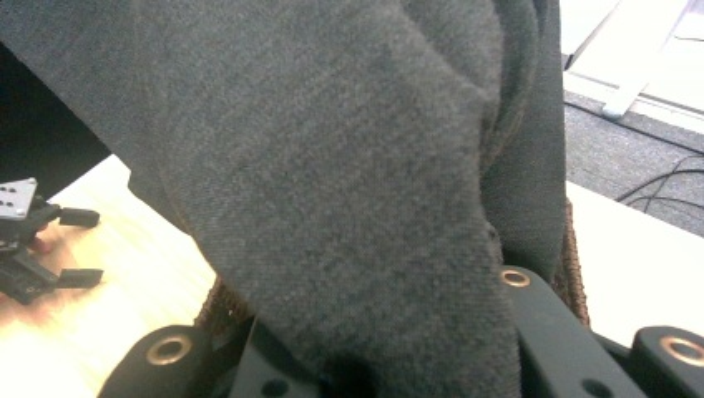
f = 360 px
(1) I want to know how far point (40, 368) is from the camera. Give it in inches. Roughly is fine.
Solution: It's 15in away.
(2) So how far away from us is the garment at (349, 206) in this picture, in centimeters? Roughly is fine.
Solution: Depth: 6cm.
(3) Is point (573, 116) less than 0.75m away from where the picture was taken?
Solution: no
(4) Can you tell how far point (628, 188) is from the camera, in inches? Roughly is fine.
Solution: Somewhere near 47in.
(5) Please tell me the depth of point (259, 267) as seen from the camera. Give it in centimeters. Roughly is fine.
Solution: Its depth is about 6cm.
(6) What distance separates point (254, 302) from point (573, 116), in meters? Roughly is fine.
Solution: ~1.68m
